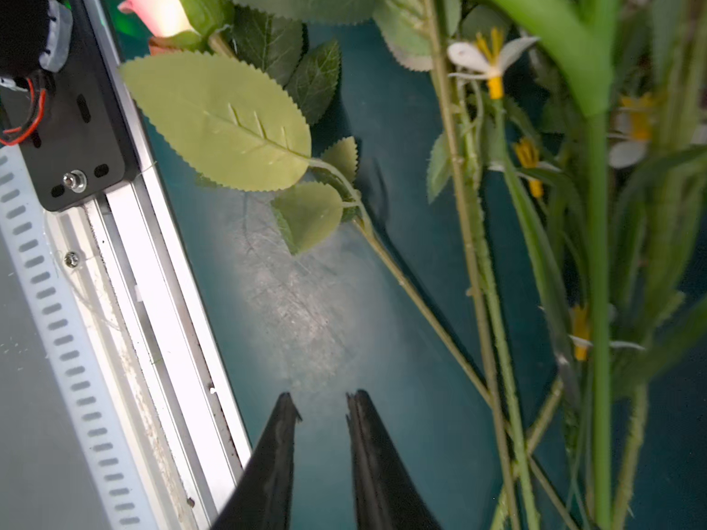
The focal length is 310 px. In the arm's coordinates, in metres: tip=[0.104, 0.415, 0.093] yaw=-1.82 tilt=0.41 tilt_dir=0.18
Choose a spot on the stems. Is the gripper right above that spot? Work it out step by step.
Stems: at (497, 318)
Where the gripper would land: (343, 325)
Gap right in the picture ≈ 0.079 m
Gap up in the picture ≈ 0.010 m
Picture right, in the arm's axes = (cos(yaw), sin(yaw)) = (cos(-1.82), sin(-1.82)) = (-0.247, -0.969)
Picture up, in the arm's axes = (-sin(yaw), cos(yaw)) = (0.969, -0.247)
Move = gap right · picture right + gap up · picture up = 0.079 · (-0.247, -0.969) + 0.010 · (0.969, -0.247) = (-0.010, -0.079) m
Target = tip + move = (0.104, 0.415) + (-0.010, -0.079) = (0.094, 0.336) m
Length of the move = √((-0.010)² + (-0.079)²) = 0.080 m
Lined up (within 0.02 m)? 0.080 ≥ 0.02, so no
